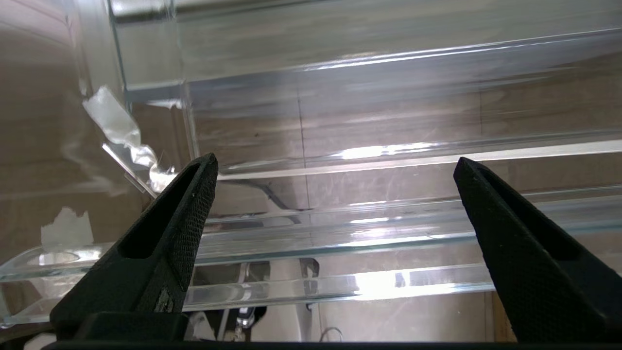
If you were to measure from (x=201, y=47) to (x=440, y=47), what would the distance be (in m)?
0.23

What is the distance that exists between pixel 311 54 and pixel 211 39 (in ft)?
0.33

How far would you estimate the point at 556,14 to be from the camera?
270 mm

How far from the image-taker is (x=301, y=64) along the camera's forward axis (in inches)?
11.79

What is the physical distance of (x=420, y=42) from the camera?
0.28 m

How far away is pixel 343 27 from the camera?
0.948 feet

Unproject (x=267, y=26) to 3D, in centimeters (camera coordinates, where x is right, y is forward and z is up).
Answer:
(-4.1, 29.8, 14.0)

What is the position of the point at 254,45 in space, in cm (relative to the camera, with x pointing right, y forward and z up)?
(-5.3, 30.3, 12.4)

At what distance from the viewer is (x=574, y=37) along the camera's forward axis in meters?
0.27

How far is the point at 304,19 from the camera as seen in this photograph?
0.29m

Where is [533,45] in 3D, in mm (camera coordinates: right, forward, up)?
(200, 275, 114)

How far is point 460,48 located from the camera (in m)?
0.28

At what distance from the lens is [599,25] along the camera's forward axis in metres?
0.27

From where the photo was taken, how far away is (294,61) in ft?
0.98

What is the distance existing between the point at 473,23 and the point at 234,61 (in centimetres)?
22.4
